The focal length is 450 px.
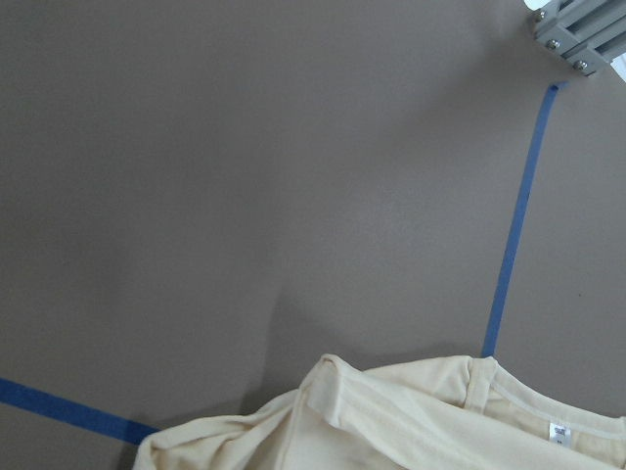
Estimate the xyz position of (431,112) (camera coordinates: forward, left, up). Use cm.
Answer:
(32.7, -8.5, 9.0)

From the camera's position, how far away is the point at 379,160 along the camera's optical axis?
0.999 feet

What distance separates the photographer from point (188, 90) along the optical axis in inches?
10.43

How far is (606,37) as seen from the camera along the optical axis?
0.36 metres

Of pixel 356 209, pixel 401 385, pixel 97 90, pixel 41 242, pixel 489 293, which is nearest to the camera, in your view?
pixel 41 242

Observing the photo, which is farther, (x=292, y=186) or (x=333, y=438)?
(x=292, y=186)

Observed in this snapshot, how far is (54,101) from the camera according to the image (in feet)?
0.78

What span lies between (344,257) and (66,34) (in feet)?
0.66

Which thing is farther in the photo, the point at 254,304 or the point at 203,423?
the point at 254,304

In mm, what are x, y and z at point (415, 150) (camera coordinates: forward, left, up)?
(317, -71, 61)

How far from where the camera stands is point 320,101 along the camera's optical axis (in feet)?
0.97

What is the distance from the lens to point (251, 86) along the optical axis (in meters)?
0.28

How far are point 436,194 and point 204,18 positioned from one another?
188 millimetres

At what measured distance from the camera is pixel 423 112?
32.4 centimetres

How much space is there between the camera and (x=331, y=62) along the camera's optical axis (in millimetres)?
304

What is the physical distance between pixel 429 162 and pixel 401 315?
0.11m

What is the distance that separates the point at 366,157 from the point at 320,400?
0.15 m

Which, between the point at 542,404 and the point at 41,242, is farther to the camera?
the point at 542,404

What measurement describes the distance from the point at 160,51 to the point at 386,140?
152 mm

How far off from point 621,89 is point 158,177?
1.348 feet

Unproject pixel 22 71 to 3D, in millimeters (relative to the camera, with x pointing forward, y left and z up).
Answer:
(235, 151, 86)

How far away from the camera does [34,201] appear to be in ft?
0.74

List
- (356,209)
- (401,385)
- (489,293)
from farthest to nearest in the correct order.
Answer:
(489,293)
(356,209)
(401,385)
